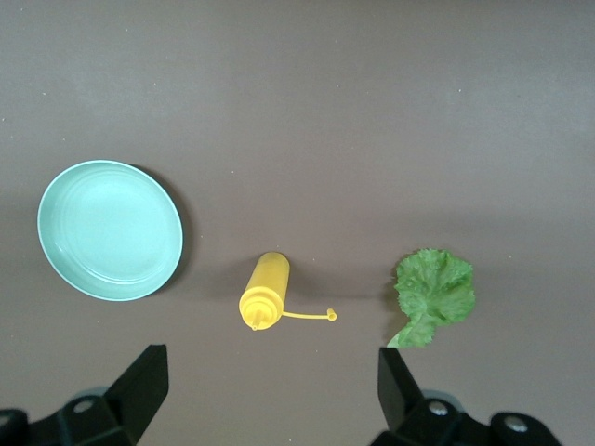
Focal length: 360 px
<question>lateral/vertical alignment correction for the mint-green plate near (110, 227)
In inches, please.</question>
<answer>left by 9.9 / up by 0.6</answer>
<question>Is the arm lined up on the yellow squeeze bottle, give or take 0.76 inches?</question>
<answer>No</answer>
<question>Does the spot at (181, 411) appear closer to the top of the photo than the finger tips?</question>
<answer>No</answer>
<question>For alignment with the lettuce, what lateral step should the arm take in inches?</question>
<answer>right by 8.1</answer>
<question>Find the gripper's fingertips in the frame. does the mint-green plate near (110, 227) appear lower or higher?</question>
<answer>Higher</answer>
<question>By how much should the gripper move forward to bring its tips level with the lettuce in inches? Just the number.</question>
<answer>13.5</answer>
